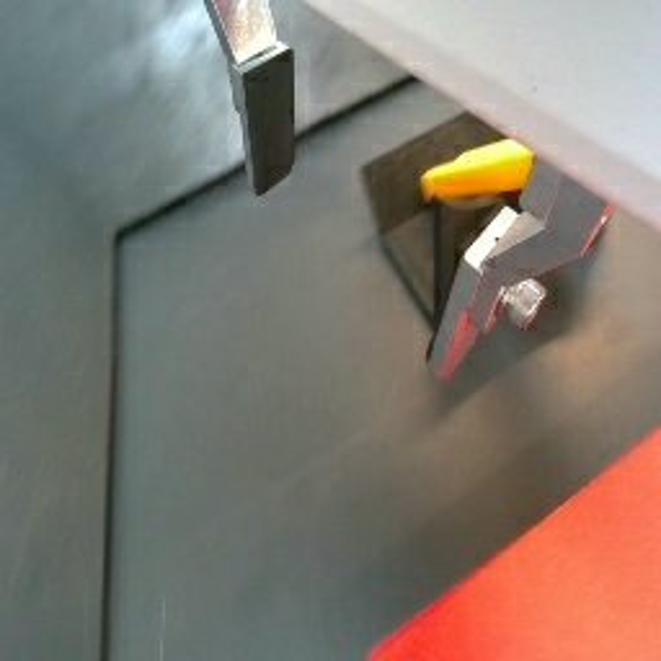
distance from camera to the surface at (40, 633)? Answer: 17.9 cm
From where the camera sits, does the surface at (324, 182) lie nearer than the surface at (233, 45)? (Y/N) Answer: N
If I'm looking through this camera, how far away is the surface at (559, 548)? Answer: 13.1 cm
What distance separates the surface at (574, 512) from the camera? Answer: 13.5 cm
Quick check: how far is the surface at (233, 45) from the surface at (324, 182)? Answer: 22.1 cm
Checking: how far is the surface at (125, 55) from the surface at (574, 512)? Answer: 43.3 cm
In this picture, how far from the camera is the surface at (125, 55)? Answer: 37.4 cm
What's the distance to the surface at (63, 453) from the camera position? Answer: 23.0 cm
